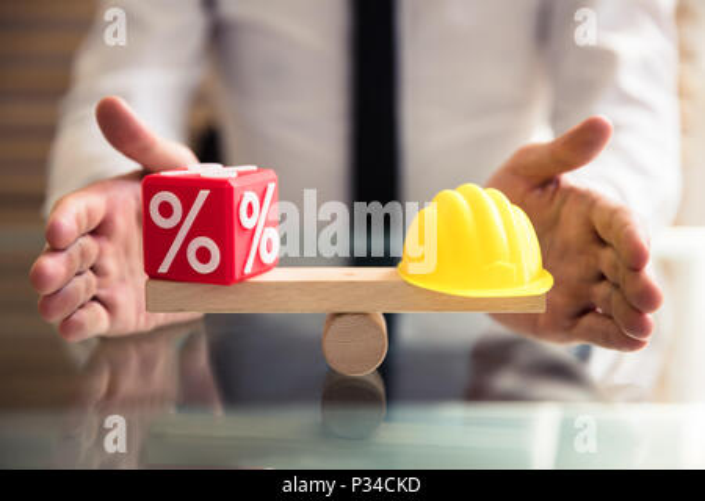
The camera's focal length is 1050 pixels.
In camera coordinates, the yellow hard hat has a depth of 39.2 centimetres.
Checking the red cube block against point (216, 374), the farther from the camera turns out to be point (216, 374).
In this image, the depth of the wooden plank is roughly 39.9 centimetres.
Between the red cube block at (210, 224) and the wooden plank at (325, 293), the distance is 5.1 centimetres.
